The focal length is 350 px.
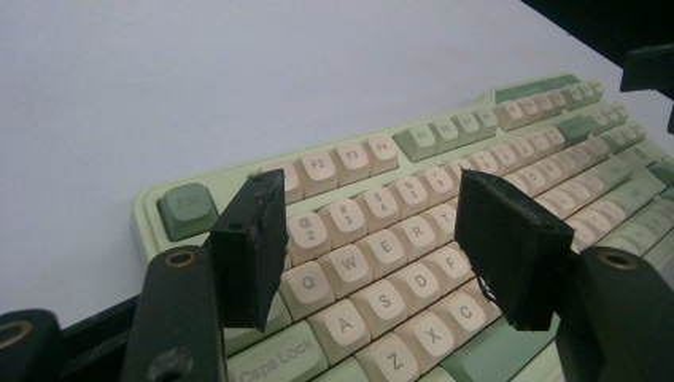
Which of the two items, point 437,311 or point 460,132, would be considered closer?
point 437,311

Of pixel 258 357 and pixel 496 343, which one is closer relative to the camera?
pixel 258 357

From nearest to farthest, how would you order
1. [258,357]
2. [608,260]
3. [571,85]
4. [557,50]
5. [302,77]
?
[608,260] < [258,357] < [302,77] < [571,85] < [557,50]

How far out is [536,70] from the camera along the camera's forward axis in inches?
14.72

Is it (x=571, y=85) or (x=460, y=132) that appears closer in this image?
(x=460, y=132)

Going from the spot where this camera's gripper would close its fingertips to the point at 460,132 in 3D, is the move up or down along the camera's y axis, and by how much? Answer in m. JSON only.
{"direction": "up", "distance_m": 0.036}

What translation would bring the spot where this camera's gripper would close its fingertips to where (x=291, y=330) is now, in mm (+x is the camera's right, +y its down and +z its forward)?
(-25, 45, 5)

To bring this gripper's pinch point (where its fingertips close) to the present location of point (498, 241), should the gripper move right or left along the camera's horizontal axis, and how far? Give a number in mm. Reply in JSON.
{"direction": "right", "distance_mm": 29}

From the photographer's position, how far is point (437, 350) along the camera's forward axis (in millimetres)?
124

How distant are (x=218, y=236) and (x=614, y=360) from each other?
0.233ft

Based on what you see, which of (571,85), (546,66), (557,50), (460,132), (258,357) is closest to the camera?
(258,357)

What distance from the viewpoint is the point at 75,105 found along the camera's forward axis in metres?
0.19

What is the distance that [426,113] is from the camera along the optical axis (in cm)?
27.2

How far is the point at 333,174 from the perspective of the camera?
0.16 meters

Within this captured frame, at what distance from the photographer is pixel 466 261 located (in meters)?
0.15

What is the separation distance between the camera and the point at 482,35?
0.40 metres

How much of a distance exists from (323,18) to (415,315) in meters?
0.29

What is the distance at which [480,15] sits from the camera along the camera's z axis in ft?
1.43

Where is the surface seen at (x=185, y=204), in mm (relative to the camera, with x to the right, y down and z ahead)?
(-56, 5, 127)

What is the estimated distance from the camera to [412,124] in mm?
194

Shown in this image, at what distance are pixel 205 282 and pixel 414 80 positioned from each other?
0.28m

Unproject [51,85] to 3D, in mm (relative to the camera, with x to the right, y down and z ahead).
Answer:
(-165, -61, 198)

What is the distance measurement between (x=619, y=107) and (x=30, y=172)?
1.294ft

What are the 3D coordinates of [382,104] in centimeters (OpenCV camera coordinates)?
(3.5, -6.7, 26.5)

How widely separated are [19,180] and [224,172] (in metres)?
0.10

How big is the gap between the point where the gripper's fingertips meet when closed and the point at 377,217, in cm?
4.1

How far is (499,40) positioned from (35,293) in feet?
1.51
